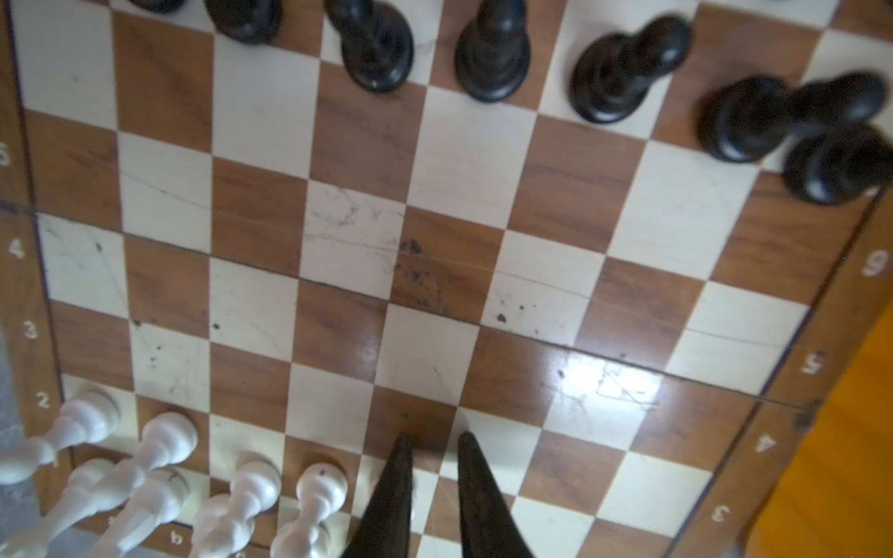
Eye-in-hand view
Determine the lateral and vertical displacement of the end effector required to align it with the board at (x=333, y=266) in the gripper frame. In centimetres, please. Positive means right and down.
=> [-3, -5]
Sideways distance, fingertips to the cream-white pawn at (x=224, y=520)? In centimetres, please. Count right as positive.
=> -6
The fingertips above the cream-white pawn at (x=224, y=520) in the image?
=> yes
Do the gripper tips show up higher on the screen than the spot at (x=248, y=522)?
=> yes
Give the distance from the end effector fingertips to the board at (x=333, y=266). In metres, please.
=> 0.06
